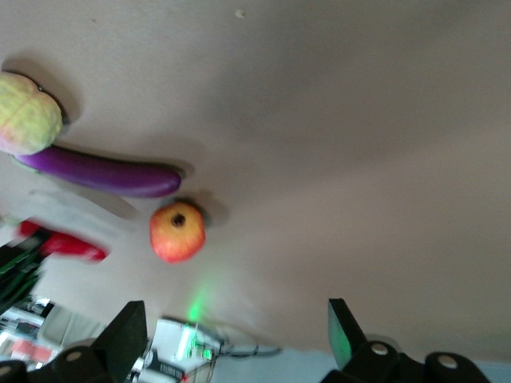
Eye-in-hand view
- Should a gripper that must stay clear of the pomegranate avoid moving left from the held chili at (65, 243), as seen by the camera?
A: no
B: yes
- A
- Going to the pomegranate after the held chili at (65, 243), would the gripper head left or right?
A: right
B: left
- A
